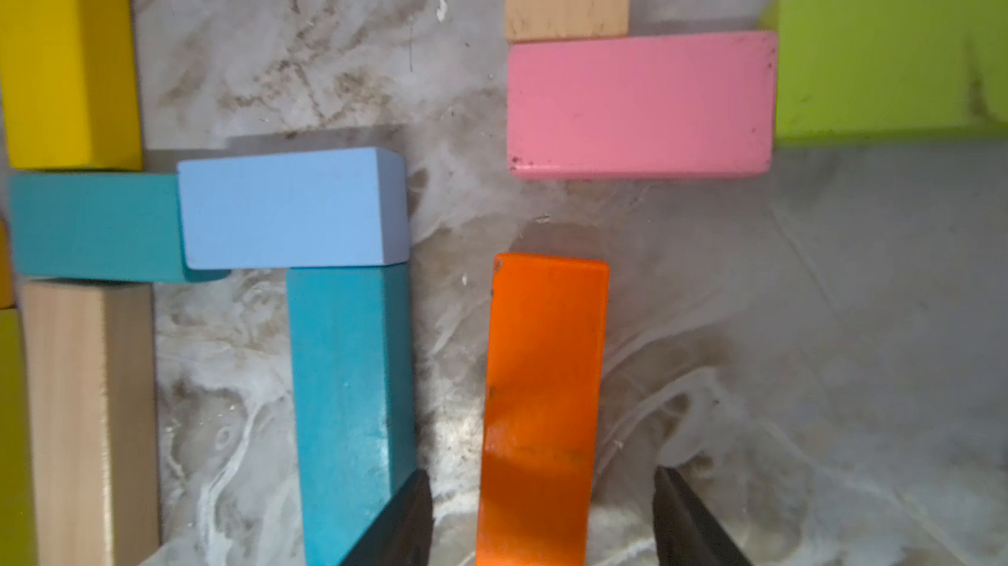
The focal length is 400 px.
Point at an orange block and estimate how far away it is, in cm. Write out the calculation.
Pixel: (542, 403)
Edges: (484, 432), (595, 441)
Span in the image = √((595 − 484)² + (441 − 432)²) = 111 px
Real span ≈ 2.9 cm
Distance from the camera = focal length × real span / span in the image = 400 × 2.9 / 111 = 10.5 cm
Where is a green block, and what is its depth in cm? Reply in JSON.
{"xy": [937, 50], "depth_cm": 8.3}
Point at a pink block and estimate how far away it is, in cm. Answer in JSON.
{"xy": [639, 107], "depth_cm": 9.1}
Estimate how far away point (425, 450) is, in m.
0.122
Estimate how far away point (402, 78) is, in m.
0.114
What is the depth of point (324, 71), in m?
0.117
